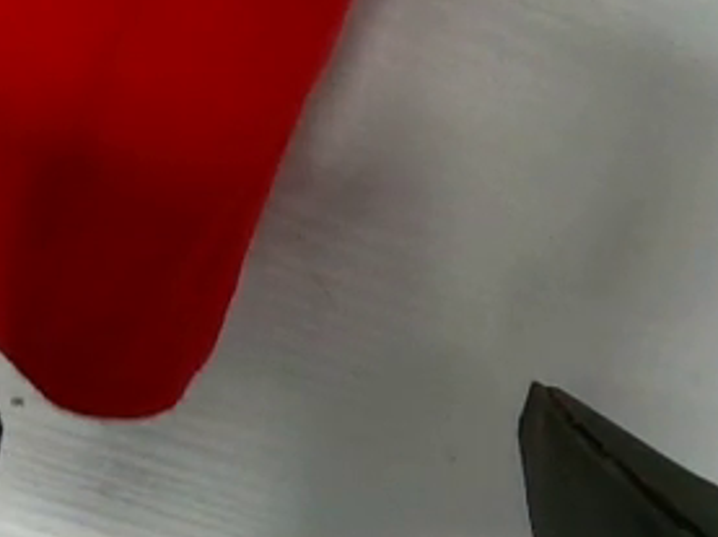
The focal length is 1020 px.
Query: Can you tell if the spot at pixel (322,377) is more than 27cm away from the camera? Reply YES or NO.
Result: NO
Query: Is the spot at pixel (40,92) in excess of 8cm from the lens? Reply YES or NO.
Result: YES
Query: What's the additional depth of the spot at pixel (441,330) compared with the spot at pixel (610,32), in centimeters? Round it.
Result: 3cm
Query: Taking depth into account, what's the distance between the spot at pixel (441,330) and the spot at pixel (322,377), in centimeters? Round it.
Result: 2cm
Query: how far away is the spot at pixel (592,486) from the camera in this shot
[centimeters] Round it.
Result: 12cm
Query: Quick one: depth of the spot at pixel (286,118), in centimeters? Round it.
Result: 13cm
Query: the spot at pixel (169,268) further than 20cm from cam
Reply YES or NO.
Result: NO
Query: How far off is the spot at pixel (40,92) from the spot at pixel (592,486), in centimeters? Round it.
Result: 8cm
